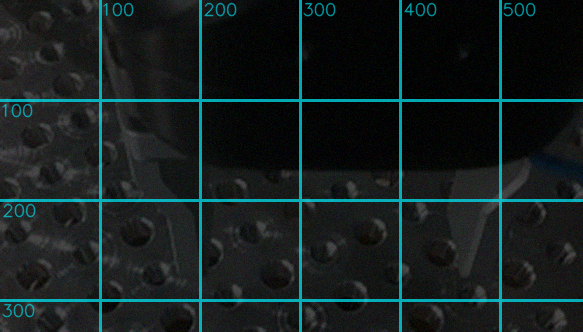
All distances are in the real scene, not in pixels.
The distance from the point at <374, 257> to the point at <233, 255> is 1.5 inches.
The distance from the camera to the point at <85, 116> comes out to 8.5 inches.
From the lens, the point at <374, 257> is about 7.5 inches away.
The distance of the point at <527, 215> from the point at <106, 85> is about 5.1 inches.
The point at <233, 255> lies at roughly 7.5 inches from the camera.
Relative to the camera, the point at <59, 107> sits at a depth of 8.5 inches.
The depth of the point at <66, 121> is 8.4 inches.
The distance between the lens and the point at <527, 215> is 7.9 inches.
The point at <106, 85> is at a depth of 8.7 inches.
